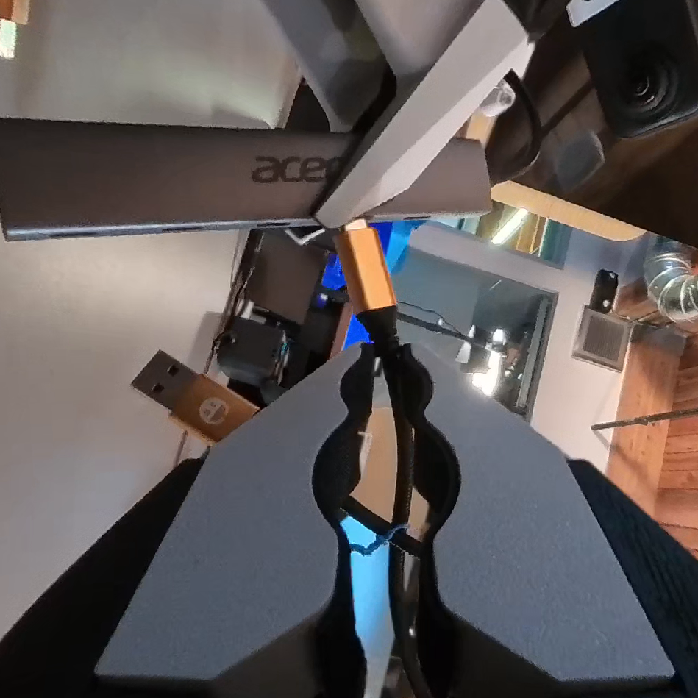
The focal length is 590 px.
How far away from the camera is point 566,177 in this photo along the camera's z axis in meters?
0.546

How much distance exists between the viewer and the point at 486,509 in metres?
0.083

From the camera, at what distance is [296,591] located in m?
0.072

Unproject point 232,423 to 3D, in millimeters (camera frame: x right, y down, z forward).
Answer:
(-28, 19, 148)

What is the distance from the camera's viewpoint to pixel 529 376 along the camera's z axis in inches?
169.95

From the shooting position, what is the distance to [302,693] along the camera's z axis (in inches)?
2.69

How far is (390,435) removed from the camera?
5.750 feet

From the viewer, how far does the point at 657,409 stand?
4.168 m

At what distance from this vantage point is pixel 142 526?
0.276 feet

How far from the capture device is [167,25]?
21.5 cm
